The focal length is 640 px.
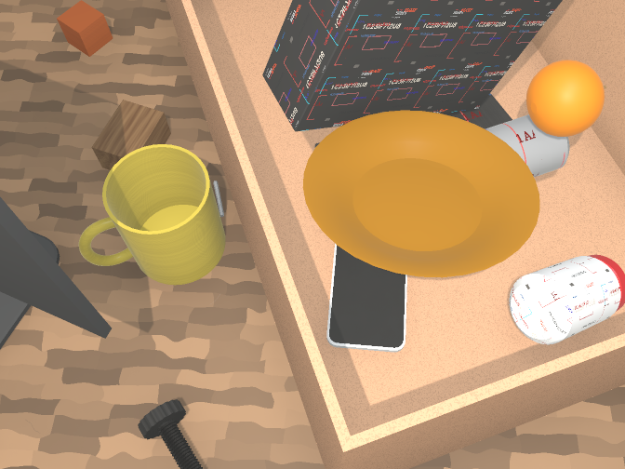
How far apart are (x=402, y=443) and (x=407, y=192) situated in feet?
0.63

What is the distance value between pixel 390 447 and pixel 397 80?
275 millimetres

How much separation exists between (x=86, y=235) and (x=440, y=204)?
29.4 cm

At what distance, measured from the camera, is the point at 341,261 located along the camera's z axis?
60.8 cm

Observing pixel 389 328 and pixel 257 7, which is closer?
pixel 389 328

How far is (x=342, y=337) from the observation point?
57.2cm

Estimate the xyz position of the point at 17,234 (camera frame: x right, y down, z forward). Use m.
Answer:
(-0.139, 0.000, 0.304)

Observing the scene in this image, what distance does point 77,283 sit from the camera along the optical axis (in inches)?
24.11

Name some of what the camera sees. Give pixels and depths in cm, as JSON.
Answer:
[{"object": "bolt", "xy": [169, 432], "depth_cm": 52.1}, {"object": "plate", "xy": [421, 194], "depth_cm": 48.7}, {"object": "mug", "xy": [157, 204], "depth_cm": 63.4}, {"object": "jar", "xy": [567, 298], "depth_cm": 49.9}]

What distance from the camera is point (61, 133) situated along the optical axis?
0.70 metres

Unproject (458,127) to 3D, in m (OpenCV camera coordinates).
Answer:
(0.119, -0.086, 0.514)

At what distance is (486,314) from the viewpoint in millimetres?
589

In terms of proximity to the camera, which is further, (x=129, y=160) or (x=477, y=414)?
(x=129, y=160)

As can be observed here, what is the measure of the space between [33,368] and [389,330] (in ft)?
1.05

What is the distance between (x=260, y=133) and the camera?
690 millimetres

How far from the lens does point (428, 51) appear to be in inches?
18.95

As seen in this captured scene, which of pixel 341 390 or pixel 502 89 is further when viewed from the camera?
pixel 502 89

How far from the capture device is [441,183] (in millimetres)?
494
